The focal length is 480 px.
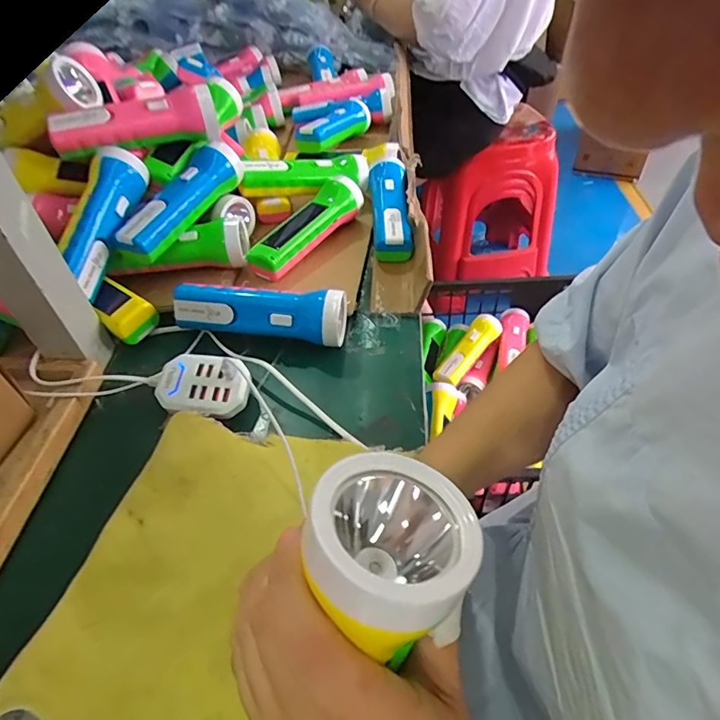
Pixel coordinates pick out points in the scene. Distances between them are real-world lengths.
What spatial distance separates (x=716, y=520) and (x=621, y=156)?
2359 millimetres

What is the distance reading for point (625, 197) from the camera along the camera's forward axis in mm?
2060

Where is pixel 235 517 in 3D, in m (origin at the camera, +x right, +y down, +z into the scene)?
(-0.091, 0.114, 0.351)

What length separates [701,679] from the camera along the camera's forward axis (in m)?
0.150

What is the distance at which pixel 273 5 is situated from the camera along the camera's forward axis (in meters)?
0.892

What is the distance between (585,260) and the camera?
2.055 m

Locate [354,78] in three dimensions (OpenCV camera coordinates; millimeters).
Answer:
(-10, -475, 815)

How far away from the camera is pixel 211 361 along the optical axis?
0.412 m

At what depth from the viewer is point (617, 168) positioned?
2.074 metres

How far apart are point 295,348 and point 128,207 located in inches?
8.95

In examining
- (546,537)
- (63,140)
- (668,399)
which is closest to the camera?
(668,399)

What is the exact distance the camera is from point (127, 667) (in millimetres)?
277

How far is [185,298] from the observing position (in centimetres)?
45.2

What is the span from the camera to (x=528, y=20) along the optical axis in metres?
1.011

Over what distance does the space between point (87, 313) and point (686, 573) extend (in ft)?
1.512

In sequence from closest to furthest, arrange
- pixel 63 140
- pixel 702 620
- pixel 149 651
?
pixel 702 620, pixel 149 651, pixel 63 140

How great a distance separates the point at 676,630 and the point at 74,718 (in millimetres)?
293

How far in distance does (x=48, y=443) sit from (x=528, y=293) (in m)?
0.781

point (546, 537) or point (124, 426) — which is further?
point (124, 426)

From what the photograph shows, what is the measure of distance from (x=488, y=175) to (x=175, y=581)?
4.165ft

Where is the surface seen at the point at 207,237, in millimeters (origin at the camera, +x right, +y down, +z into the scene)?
(-163, -131, 516)

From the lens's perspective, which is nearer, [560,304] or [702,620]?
[702,620]

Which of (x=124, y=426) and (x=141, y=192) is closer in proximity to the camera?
(x=124, y=426)
